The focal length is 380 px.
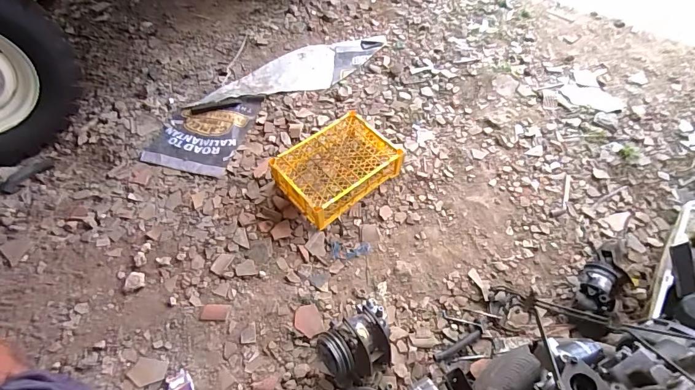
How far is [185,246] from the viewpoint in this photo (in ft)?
4.668

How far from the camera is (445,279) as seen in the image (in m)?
1.338

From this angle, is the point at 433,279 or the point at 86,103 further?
the point at 86,103

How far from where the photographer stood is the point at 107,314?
1.265 m

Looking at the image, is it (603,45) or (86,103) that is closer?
(86,103)

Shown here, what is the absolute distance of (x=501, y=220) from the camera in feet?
4.843

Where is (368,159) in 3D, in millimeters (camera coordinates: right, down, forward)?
(83, -141, 1483)

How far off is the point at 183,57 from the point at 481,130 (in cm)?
161.9

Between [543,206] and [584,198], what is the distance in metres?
0.179

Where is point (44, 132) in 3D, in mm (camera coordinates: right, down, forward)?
(-1350, -280, 1685)

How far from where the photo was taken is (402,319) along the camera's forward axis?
1.260m

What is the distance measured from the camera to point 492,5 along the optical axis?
234.1 cm

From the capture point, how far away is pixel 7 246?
141.7 centimetres

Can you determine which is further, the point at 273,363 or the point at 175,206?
the point at 175,206

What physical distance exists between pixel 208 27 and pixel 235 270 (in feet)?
5.400

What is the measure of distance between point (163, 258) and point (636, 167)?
1951mm

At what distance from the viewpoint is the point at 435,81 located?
194.4cm

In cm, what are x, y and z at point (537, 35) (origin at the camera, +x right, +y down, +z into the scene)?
(108.6, -91.0, 216.2)

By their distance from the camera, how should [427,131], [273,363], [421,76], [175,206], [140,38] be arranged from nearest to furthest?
1. [273,363]
2. [175,206]
3. [427,131]
4. [421,76]
5. [140,38]

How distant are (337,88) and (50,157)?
1.336 metres

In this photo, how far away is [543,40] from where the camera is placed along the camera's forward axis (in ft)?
7.032

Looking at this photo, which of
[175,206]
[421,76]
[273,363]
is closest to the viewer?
[273,363]

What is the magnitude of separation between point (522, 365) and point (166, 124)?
170.8 cm
